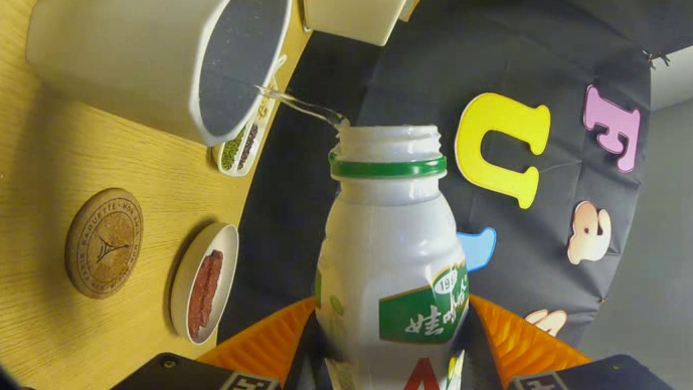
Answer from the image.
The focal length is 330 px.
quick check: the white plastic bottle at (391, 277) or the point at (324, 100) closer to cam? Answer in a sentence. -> Depth-wise, of the white plastic bottle at (391, 277) and the point at (324, 100), the nearer is the white plastic bottle at (391, 277).
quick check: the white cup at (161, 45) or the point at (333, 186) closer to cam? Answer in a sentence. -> Depth-wise, of the white cup at (161, 45) and the point at (333, 186), the nearer is the white cup at (161, 45).
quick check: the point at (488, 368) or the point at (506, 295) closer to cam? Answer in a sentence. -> Depth-wise, of the point at (488, 368) and the point at (506, 295), the nearer is the point at (488, 368).
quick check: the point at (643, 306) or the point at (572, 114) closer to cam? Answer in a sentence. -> Depth-wise, of the point at (643, 306) and the point at (572, 114), the nearer is the point at (572, 114).
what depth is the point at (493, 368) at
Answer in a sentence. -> The estimated depth of the point at (493, 368) from the camera is 8.0 centimeters.
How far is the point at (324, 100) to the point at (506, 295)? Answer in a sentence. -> The distance separating the point at (324, 100) and the point at (506, 295) is roughly 76.2 centimeters.
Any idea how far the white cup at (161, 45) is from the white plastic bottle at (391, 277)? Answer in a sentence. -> The distance from the white cup at (161, 45) to the white plastic bottle at (391, 277) is 9.8 centimeters.
